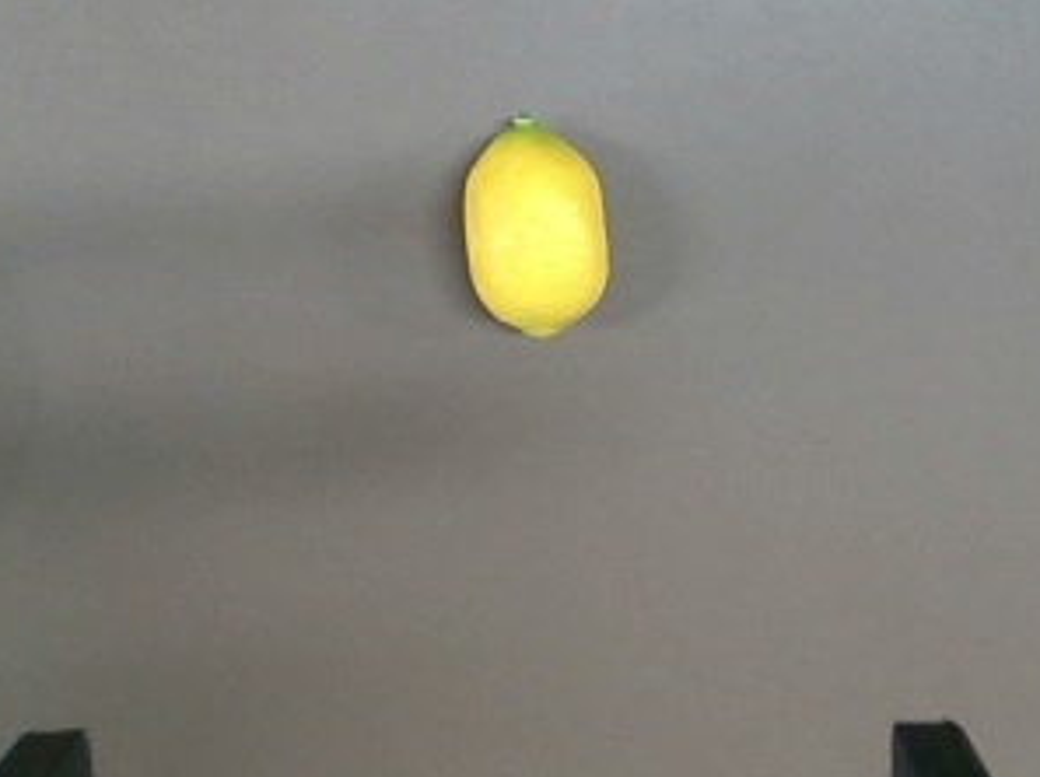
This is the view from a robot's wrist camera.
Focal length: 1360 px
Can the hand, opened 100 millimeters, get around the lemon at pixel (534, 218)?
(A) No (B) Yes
(B) Yes
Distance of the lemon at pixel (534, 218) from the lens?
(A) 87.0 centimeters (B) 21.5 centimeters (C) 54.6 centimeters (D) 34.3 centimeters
(C) 54.6 centimeters
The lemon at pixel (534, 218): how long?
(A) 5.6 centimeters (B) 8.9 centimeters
(B) 8.9 centimeters
